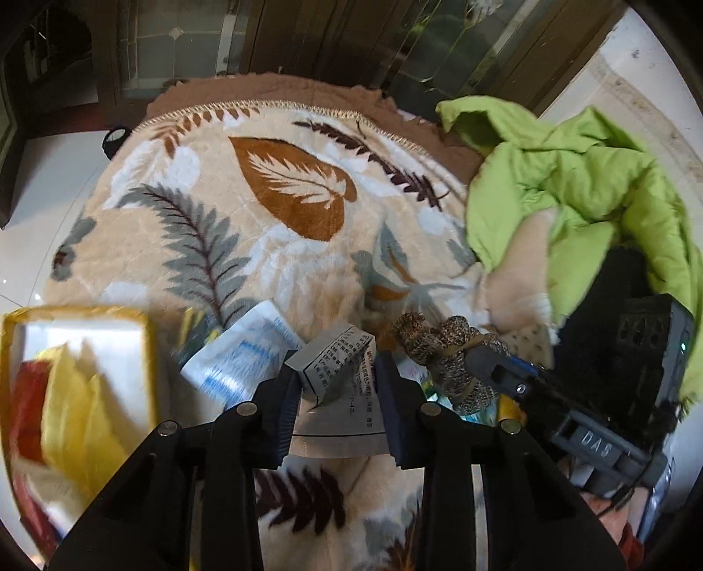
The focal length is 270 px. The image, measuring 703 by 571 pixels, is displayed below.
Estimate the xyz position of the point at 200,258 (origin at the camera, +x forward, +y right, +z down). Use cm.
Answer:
(20.2, -11.4, -2.4)

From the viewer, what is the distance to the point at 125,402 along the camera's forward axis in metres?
0.138

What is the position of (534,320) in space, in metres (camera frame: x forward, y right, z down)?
(0.274, 0.245, 0.042)

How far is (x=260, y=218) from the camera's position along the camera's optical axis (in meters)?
0.231

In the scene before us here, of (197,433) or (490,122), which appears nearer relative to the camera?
(197,433)

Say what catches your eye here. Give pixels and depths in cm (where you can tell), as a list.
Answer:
- blue-white packet (240, 356): 16.0 cm
- crumpled green quilt (571, 198)
- leaf-patterned blanket (246, 246): 22.0 cm
- yellow-rimmed box (84, 352)
- white printed sachet (341, 395): 11.8 cm
- speckled brown knitted pouch (448, 352): 14.1 cm

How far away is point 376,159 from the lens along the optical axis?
1.067ft

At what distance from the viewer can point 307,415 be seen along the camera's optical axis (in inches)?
4.49

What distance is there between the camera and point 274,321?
0.672 ft

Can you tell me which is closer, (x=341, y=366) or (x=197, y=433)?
(x=197, y=433)

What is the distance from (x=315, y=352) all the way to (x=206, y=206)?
0.182m

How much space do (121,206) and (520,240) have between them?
0.483m

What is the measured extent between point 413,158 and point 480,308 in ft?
0.731

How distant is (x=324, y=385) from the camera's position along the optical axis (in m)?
0.114

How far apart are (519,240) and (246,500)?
15.92 inches

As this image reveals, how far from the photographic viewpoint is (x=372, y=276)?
25.2 cm

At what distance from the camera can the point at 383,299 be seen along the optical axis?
24.8 cm

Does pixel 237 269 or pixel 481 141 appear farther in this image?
pixel 481 141
